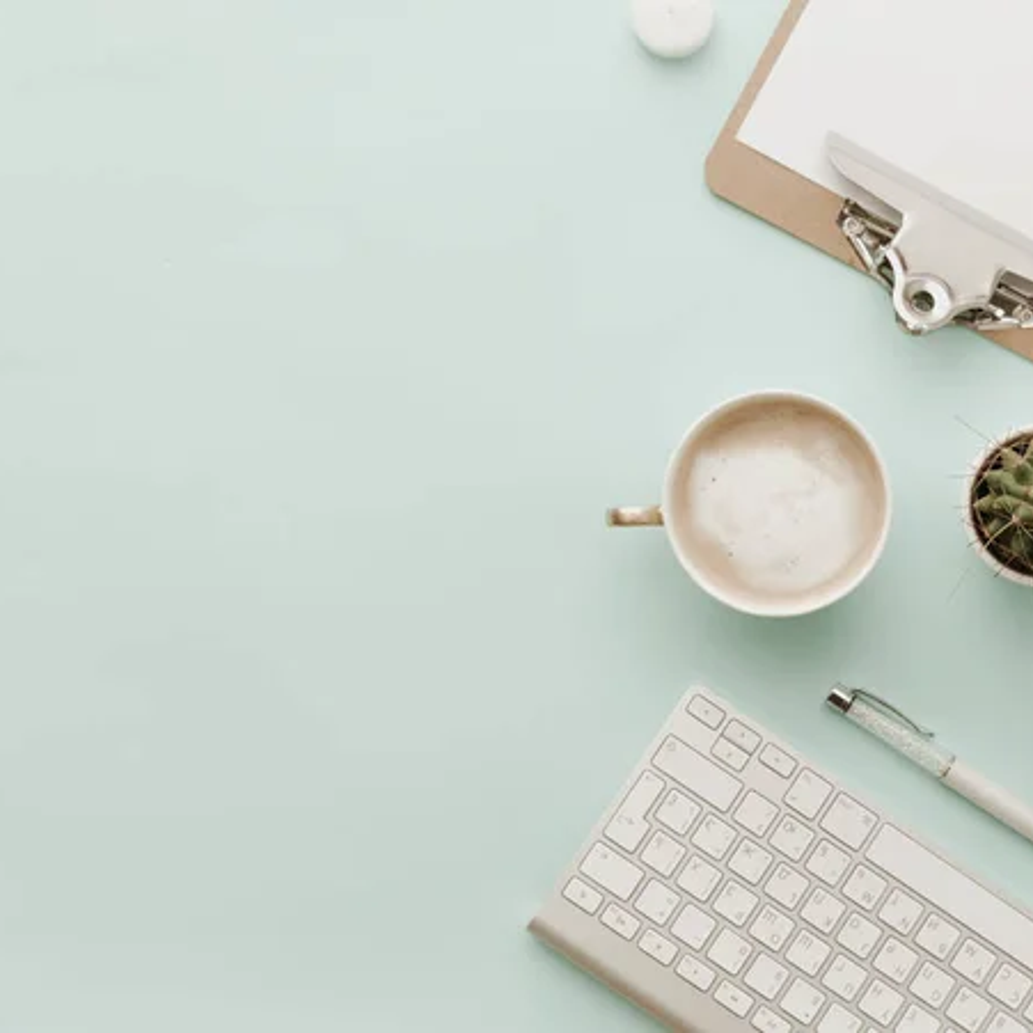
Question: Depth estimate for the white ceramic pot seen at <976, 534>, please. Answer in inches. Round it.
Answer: Approx. 40 in

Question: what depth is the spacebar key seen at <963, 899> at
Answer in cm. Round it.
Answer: Approx. 102 cm

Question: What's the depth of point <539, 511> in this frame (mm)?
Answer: Approx. 1052 mm

